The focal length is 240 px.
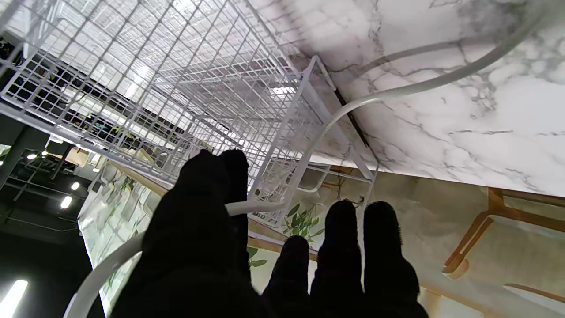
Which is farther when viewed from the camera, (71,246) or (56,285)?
(71,246)

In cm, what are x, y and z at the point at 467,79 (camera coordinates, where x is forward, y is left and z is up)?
(18.1, -14.4, 6.8)

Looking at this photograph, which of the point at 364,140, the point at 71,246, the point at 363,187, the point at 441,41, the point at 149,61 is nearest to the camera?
the point at 441,41

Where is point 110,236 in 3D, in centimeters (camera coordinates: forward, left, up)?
(187.1, 130.3, -52.3)

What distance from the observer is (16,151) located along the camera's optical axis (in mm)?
877

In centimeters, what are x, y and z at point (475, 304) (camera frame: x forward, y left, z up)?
(40.7, -34.0, -23.2)

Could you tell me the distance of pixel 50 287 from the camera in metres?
4.218

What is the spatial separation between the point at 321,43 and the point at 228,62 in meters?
0.141

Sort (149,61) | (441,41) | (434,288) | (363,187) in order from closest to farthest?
(441,41)
(149,61)
(434,288)
(363,187)

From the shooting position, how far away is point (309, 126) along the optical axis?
307 millimetres

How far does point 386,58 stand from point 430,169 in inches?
8.78

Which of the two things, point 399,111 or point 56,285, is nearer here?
point 399,111

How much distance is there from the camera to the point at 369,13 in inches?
6.52

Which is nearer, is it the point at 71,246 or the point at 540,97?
the point at 540,97

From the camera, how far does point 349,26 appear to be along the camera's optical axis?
0.182m

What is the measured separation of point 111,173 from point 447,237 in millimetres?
3125

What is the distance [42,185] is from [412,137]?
6.855 m

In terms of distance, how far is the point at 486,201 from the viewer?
49.1cm

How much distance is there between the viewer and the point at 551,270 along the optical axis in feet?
1.237

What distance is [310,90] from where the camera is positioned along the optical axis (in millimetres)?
233

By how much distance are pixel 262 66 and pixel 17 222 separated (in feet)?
22.459

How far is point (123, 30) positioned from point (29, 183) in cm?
653.5

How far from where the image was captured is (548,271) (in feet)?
1.241
